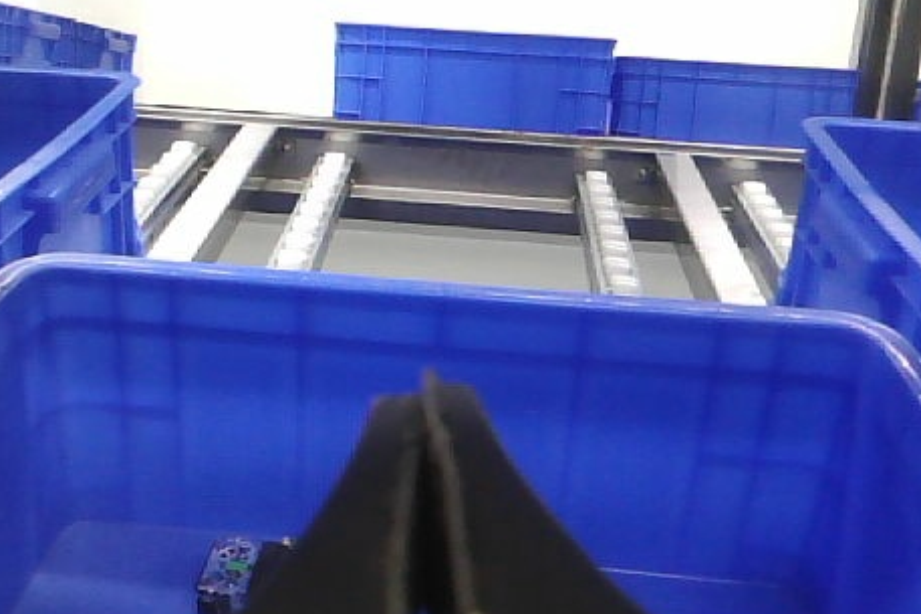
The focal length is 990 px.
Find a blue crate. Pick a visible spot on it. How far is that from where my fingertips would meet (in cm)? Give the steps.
Where the fingertips would meet: pixel (430, 466), depth ≈ 11.7 cm
Blue crate: pixel (444, 77), depth ≈ 153.1 cm
Ahead = object depth − fingertip depth = 153.1 − 11.7 = 141.4 cm
Right of the fingertips ≈ 5.7 cm
Down from the fingertips ≈ -21.3 cm
Total distance = √(ahead² + right² + down²) = √(141.4² + 5.7² + (-21.3)²) = 143.1 cm
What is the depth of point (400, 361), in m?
0.495
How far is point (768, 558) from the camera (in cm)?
52.1
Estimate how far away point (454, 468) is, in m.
0.093
